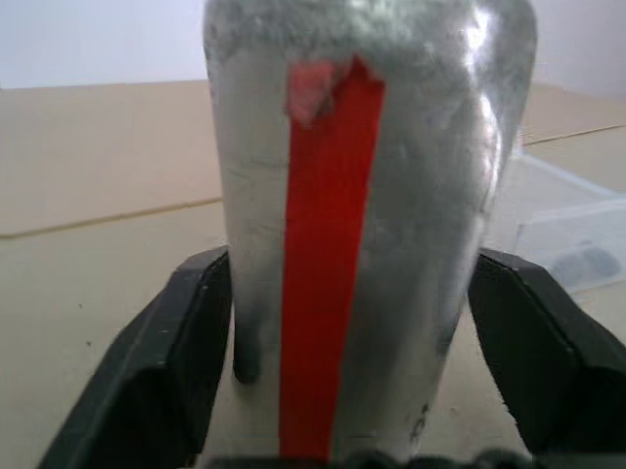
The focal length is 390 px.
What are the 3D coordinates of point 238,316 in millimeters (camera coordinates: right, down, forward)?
(-14, 15, 71)

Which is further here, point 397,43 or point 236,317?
point 236,317

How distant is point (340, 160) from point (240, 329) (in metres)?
0.036

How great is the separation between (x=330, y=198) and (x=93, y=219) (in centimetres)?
16.2

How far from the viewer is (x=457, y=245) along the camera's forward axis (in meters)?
0.060

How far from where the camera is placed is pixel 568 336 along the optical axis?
0.061 m

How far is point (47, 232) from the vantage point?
0.169m

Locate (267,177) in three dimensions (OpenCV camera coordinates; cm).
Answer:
(-0.7, -0.9, 6.1)

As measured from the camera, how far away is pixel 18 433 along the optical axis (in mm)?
86

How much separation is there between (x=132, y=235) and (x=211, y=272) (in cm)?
11.2

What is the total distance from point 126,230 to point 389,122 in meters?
0.154

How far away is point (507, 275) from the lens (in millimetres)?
76

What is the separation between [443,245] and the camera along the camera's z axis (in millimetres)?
60

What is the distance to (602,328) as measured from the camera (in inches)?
2.50

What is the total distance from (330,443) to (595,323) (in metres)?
0.051

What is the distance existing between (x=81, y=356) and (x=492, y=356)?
10.7 centimetres

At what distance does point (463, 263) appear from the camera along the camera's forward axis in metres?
0.062

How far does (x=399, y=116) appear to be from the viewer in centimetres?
5.4

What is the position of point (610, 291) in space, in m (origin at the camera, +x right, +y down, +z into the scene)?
(0.114, 0.021, 0.144)
